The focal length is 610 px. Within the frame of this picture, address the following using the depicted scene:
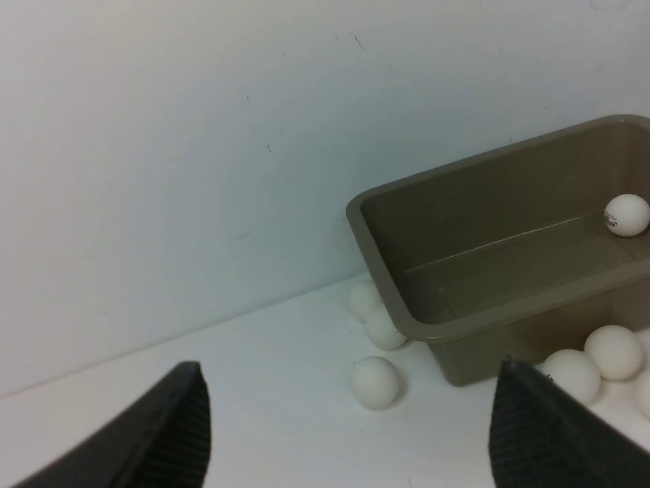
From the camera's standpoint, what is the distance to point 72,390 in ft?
2.095

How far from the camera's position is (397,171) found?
61.7 centimetres

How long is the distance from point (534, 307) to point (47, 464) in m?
0.446

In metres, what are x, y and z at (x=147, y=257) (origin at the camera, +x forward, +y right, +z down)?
(0.602, -0.173, 0.013)

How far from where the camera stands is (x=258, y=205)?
60.1 cm

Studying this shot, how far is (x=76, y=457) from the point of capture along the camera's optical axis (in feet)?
0.269

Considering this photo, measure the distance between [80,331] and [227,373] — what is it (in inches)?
6.38

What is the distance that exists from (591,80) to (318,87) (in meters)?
0.283

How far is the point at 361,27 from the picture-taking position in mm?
533

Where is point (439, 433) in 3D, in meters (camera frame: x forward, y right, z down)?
(0.478, 0.090, 0.149)

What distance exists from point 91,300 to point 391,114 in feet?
1.140

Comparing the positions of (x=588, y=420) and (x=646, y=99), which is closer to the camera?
(x=588, y=420)

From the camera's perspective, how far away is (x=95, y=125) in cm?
52.4

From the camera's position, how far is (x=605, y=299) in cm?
45.5

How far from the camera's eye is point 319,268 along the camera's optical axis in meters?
0.659

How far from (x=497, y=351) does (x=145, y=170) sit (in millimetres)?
340

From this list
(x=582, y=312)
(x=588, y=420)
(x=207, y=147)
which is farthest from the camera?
(x=207, y=147)

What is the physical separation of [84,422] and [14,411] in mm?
95

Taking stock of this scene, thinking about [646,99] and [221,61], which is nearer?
[221,61]

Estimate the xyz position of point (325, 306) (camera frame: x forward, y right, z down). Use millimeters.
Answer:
(651, 0, 67)

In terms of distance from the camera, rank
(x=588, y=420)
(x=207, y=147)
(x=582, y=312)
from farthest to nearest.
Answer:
1. (x=207, y=147)
2. (x=582, y=312)
3. (x=588, y=420)

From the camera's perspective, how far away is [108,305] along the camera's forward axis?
2.041 ft

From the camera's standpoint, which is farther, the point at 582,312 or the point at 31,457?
the point at 31,457
